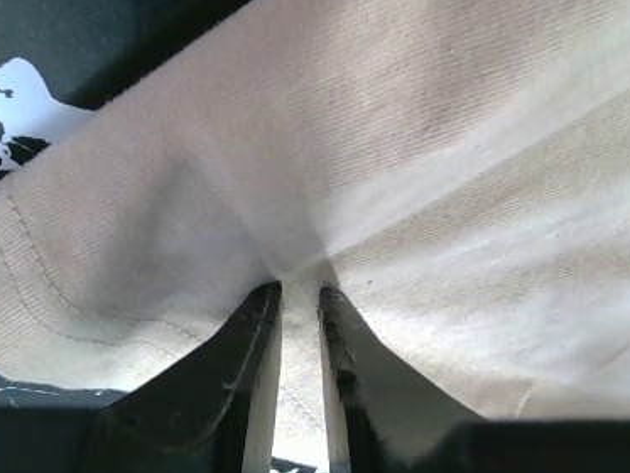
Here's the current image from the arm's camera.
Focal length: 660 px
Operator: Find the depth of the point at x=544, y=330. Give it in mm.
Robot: 157 millimeters
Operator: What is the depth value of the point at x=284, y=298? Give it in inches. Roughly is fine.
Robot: 6 inches
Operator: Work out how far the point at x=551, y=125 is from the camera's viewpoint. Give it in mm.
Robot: 112 millimeters
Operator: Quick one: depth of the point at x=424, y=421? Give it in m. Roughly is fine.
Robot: 0.08 meters
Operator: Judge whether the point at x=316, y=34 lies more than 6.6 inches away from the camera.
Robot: no
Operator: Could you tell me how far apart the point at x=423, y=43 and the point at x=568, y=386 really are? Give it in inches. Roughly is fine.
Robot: 5 inches
